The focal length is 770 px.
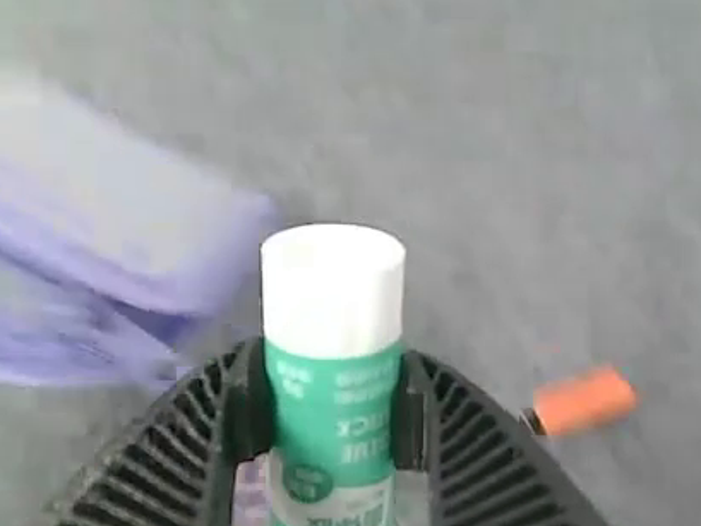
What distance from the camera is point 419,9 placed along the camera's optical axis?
1.439 ft

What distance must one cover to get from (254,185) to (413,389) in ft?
0.886

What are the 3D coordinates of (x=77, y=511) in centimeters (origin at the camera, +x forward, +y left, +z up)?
(9.0, 3.1, -2.8)

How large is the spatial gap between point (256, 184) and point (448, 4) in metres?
0.162

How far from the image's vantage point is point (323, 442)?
0.403ft

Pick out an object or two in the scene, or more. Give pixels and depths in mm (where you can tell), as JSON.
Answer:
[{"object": "pouch", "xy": [45, 227]}, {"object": "glue stick", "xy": [331, 285], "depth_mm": 115}]

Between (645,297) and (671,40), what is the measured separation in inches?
6.62

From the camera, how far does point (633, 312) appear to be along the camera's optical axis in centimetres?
34.1

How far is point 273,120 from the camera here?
0.399 meters

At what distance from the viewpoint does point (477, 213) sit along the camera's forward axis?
369 mm

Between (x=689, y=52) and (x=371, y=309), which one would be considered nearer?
(x=371, y=309)

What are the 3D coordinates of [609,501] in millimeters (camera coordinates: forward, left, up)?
(300, -101, -93)

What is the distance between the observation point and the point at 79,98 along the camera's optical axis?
1.334 ft

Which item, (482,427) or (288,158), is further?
(288,158)

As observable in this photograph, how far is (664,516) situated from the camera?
0.297 metres

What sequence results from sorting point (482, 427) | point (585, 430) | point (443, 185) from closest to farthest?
point (482, 427) < point (585, 430) < point (443, 185)

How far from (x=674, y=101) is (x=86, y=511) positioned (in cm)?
38.8

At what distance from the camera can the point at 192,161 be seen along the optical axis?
15.20 inches
